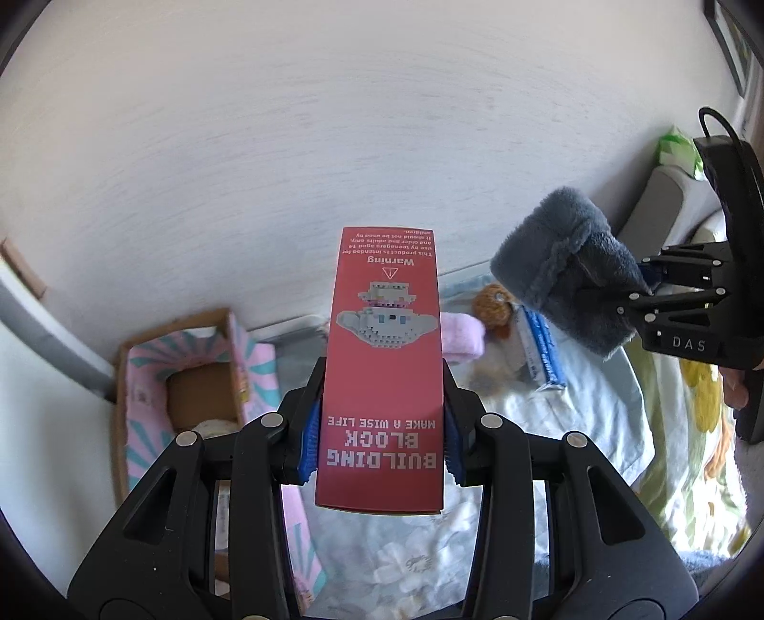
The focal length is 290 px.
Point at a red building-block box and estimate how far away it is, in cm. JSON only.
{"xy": [380, 442], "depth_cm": 8.5}
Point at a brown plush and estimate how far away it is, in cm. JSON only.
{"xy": [492, 304], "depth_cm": 44.2}
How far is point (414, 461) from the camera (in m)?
0.082
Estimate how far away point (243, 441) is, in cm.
6.7
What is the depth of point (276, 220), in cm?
26.2
